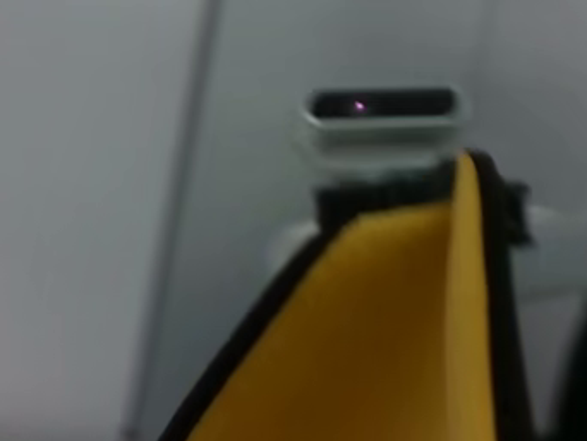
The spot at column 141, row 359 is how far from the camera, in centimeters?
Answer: The camera is 91.3 cm from the spot at column 141, row 359.
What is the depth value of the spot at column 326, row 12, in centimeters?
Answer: I'd estimate 151.5 cm.
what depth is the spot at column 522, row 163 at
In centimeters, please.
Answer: 160.1 cm, roughly.
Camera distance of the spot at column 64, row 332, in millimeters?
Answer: Roughly 890 mm from the viewpoint.
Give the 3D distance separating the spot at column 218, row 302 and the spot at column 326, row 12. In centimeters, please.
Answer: About 45.0 cm apart.
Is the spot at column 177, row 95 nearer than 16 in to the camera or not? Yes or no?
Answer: No
